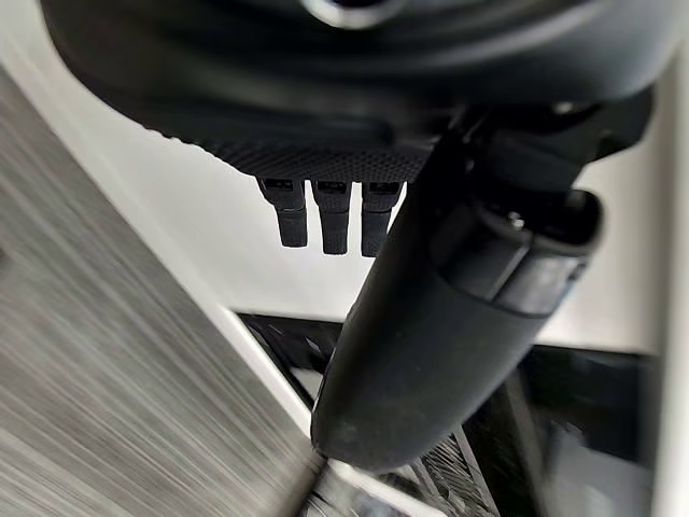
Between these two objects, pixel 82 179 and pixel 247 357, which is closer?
pixel 82 179

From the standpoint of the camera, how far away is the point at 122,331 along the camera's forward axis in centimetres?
62.9

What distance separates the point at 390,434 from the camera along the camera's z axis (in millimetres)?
65

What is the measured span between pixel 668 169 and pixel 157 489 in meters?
0.96

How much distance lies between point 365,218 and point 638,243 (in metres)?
0.15

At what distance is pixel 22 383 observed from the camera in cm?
51.7

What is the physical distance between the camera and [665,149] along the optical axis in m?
0.14

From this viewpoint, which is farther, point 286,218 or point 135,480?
point 135,480

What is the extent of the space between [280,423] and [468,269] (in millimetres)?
1037

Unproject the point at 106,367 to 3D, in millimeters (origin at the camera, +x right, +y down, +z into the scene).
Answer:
(-487, 180, 610)

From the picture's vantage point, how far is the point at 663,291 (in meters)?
0.18

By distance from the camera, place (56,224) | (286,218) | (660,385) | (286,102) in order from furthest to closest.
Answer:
(56,224) → (660,385) → (286,218) → (286,102)

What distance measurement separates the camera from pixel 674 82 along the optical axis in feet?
0.42

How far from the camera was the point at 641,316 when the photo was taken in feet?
0.66

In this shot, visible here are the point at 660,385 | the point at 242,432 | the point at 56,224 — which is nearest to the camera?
the point at 660,385

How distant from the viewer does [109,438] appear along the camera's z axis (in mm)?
620

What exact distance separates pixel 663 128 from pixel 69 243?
767 mm

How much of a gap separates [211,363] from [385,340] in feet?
2.75

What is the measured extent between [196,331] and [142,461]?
0.933ft

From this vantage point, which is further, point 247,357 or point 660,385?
point 247,357

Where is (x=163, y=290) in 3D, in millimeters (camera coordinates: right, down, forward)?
(-421, 34, 685)

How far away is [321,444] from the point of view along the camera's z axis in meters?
0.08

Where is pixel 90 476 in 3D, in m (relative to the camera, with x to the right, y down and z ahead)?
(-0.511, 0.385, 0.595)
